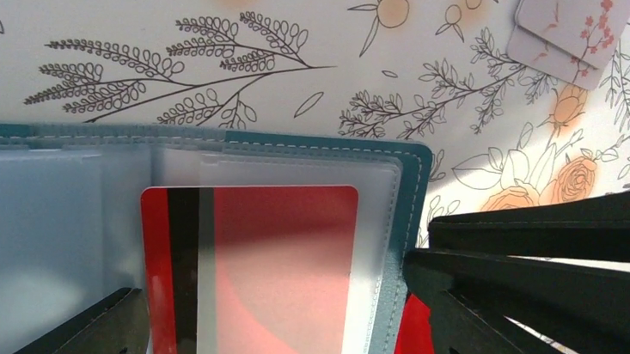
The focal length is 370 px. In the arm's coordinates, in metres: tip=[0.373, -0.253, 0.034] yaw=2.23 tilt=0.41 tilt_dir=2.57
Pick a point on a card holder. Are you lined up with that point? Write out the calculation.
Card holder: at (126, 157)
Where the gripper would land: (277, 287)
Gap right in the picture ≈ -0.034 m
Gap up in the picture ≈ 0.039 m
Picture right, in the arm's axes = (cos(yaw), sin(yaw)) = (cos(2.23), sin(2.23)) = (-0.612, 0.790)
Picture up, in the arm's axes = (-sin(yaw), cos(yaw)) = (-0.790, -0.612)
Move = gap right × picture right + gap up × picture up = -0.034 × (-0.612, 0.790) + 0.039 × (-0.790, -0.612) = (-0.010, -0.051) m
Goal = tip + move = (0.373, -0.253) + (-0.010, -0.051) = (0.363, -0.304) m
Distance to move = √((-0.010)² + (-0.051)²) = 0.052 m
Lined up (within 0.02 m)? 0.052 ≥ 0.02, so no
